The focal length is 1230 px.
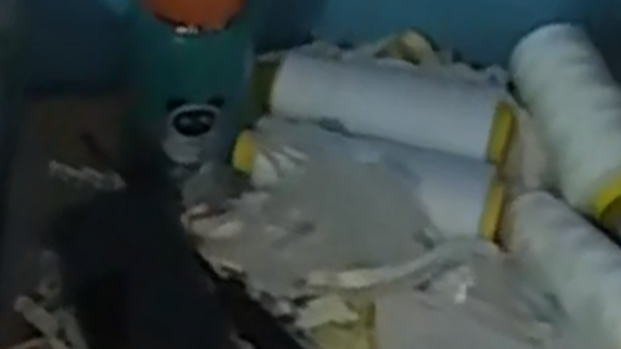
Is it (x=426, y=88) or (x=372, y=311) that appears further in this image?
(x=426, y=88)

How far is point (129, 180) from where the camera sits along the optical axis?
827 mm

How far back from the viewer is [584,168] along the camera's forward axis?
0.83 meters

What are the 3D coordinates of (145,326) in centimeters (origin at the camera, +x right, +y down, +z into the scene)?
(-10.2, 9.4, 75.4)

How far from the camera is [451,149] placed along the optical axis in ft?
2.85

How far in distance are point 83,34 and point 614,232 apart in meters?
0.43

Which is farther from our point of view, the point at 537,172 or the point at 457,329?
the point at 537,172

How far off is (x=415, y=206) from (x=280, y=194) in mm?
92

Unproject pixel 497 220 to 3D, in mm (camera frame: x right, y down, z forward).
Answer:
(124, 31, 821)

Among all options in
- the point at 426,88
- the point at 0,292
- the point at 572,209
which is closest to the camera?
the point at 0,292

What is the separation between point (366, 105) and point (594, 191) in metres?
0.17

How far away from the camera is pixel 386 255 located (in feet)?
2.61

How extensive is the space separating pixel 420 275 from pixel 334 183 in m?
0.08

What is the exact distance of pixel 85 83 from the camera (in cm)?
96.5

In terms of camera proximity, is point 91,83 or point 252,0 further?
point 91,83

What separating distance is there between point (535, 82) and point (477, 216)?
15.4 cm

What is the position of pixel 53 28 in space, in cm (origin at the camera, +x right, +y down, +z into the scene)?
(-20.5, -11.6, 97.0)

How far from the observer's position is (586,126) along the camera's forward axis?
2.856 feet

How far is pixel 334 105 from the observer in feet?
2.88

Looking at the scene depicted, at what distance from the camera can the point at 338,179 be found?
77.5cm

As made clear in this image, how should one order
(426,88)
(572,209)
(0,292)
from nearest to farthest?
1. (0,292)
2. (572,209)
3. (426,88)

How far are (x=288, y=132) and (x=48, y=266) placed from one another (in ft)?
0.67

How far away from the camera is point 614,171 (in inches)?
32.82
